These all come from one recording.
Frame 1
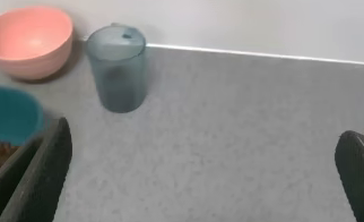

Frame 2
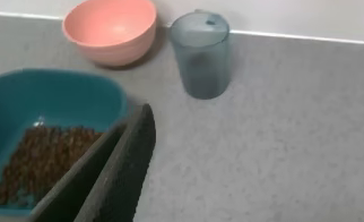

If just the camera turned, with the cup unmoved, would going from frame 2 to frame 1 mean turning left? No.
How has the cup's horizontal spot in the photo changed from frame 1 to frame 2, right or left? Right.
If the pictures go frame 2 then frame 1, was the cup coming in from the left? No.
